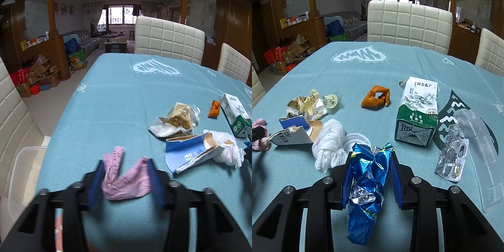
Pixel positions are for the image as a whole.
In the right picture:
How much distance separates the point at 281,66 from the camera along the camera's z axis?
5.528ft

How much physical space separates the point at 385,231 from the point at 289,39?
8.664ft

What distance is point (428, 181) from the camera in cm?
13.8

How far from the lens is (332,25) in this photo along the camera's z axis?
1.890m

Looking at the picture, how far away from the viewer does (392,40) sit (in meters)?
0.518

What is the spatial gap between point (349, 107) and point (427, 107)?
0.390ft

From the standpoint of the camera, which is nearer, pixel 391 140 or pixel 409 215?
pixel 409 215

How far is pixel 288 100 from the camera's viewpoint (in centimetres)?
22.2

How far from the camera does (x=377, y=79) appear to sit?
0.862ft

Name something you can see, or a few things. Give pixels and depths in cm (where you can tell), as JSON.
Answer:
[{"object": "crumpled blue foil wrapper", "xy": [367, 180], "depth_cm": 8.9}, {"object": "orange scrap", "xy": [377, 97], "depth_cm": 21.1}, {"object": "green-white milk carton", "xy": [417, 114], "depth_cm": 15.3}, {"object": "white lid", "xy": [357, 140]}, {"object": "pill blister", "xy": [453, 158], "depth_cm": 12.5}, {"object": "teal tablecloth", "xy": [414, 63], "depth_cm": 32.8}]

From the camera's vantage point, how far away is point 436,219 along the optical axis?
4.6cm

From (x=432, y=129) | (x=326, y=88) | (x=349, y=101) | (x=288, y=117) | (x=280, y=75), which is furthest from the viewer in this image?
(x=280, y=75)

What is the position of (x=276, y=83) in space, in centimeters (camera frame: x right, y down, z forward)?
(-27.9, -11.8, 27.1)

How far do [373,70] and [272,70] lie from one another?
3165 millimetres

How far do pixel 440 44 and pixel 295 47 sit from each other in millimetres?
2134

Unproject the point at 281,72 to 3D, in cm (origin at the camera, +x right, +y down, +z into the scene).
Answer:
(-174.0, -98.6, 177.3)

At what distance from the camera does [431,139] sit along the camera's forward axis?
15.0cm

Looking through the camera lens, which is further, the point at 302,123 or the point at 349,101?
the point at 349,101
